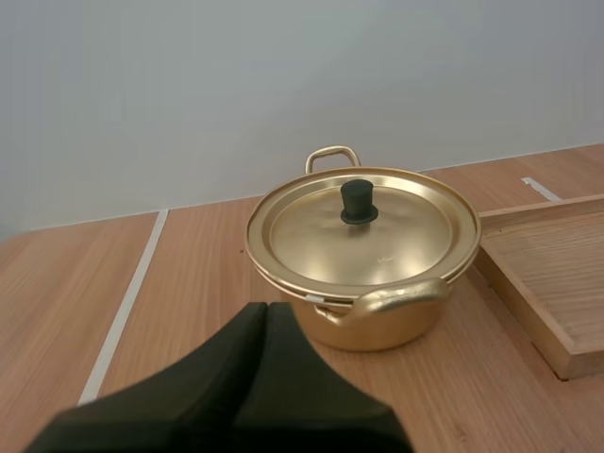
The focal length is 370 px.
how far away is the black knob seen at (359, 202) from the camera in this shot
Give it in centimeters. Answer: 25.7 cm.
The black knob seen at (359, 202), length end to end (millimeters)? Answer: 32 mm.
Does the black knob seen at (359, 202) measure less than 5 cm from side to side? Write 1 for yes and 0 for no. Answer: 1
